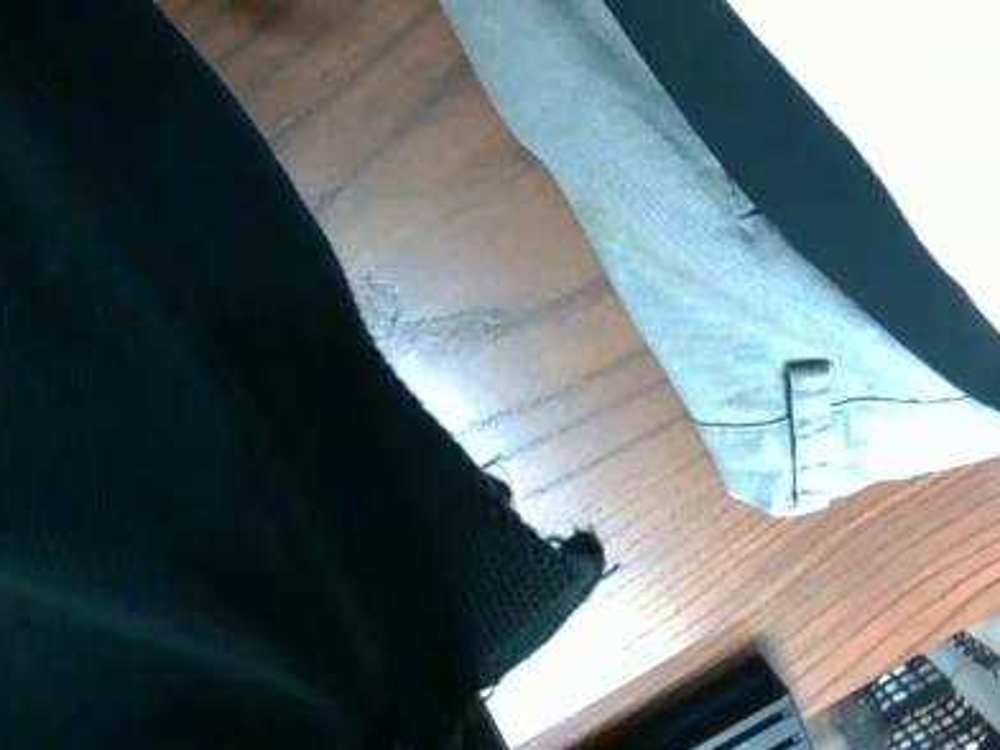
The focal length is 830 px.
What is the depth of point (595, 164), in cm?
16.5
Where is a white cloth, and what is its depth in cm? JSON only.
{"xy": [741, 315], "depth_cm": 19.4}
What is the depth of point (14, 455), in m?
0.16
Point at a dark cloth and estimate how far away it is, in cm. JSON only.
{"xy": [792, 161], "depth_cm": 15.9}
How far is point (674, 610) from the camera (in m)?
0.28
